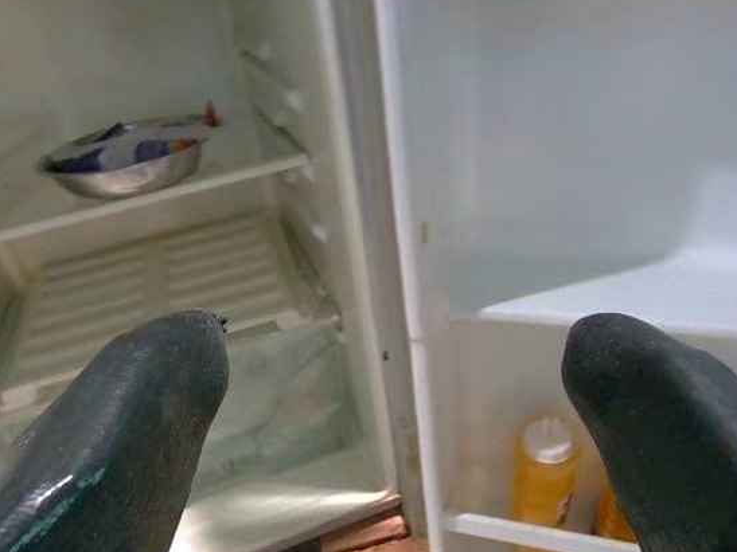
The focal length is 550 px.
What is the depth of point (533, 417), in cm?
47.0
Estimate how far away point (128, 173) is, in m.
0.458
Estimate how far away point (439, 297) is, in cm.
35.1
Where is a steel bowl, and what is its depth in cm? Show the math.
Location: (155, 173)
Endpoints: (55, 179), (197, 167)
Size in the image = √((197 − 55)² + (179 − 167)²) = 143 px
True size ≈ 11.8 cm
Distance from the camera = focal length × true size / size in the image = 550 × 11.8 / 143 = 45.4 cm
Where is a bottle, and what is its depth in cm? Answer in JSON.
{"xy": [544, 485], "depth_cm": 46.3}
